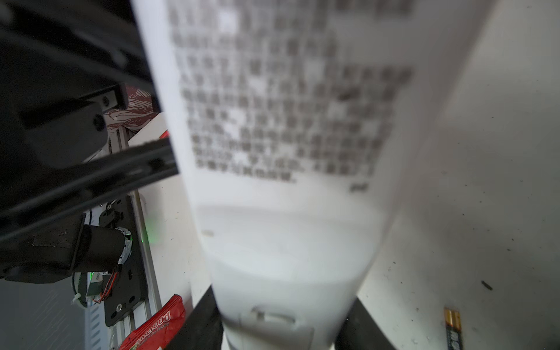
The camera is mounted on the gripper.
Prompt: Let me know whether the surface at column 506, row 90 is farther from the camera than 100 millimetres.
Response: yes

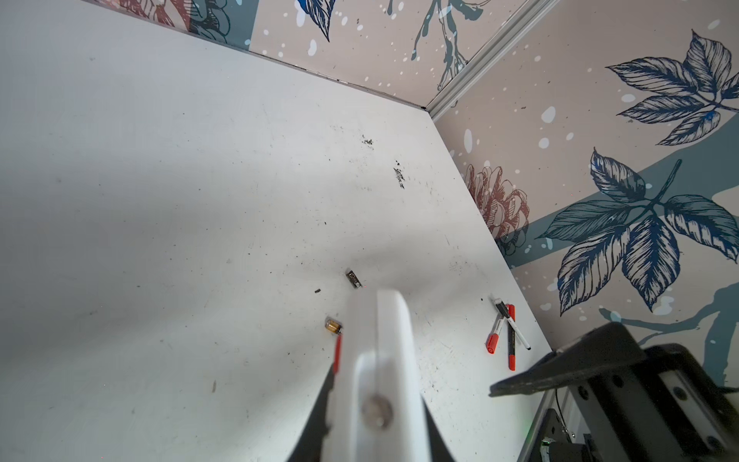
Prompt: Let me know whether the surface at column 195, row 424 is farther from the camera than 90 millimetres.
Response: yes

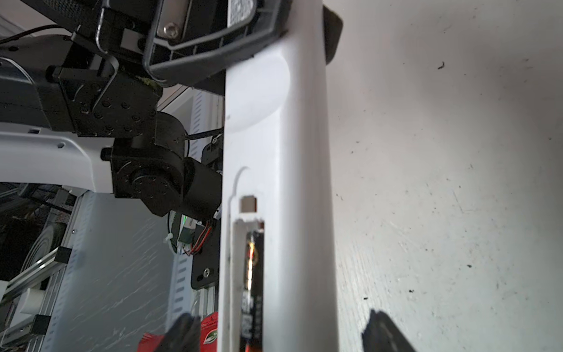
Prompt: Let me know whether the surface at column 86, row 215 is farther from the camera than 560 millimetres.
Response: yes

